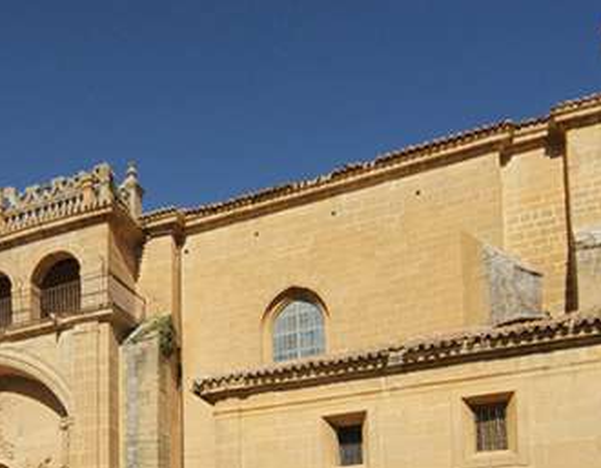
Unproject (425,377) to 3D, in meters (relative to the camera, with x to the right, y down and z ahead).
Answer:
(1.53, 1.78, 14.66)

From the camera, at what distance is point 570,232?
20816mm

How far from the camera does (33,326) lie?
24.2 meters

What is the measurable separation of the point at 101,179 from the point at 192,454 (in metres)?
6.05

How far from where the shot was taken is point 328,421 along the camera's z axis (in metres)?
15.3

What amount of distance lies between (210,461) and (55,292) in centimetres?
517

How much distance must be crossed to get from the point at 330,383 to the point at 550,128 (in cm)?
815

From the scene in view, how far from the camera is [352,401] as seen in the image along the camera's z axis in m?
15.2

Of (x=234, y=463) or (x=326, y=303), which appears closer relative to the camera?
(x=234, y=463)

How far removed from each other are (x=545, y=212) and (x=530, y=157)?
112 cm

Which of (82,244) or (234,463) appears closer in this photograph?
(234,463)

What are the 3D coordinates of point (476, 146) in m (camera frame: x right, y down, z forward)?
(3.28, -1.65, 22.00)

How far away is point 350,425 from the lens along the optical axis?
1526 centimetres

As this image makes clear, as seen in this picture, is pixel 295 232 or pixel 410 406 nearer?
pixel 410 406

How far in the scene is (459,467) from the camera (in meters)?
14.2

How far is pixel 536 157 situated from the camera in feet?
71.3

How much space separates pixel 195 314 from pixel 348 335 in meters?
3.67

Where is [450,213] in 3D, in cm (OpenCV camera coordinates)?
(283, -39, 2227)

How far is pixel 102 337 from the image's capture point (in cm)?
2311

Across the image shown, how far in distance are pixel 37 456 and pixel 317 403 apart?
1125cm

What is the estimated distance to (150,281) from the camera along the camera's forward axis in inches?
984
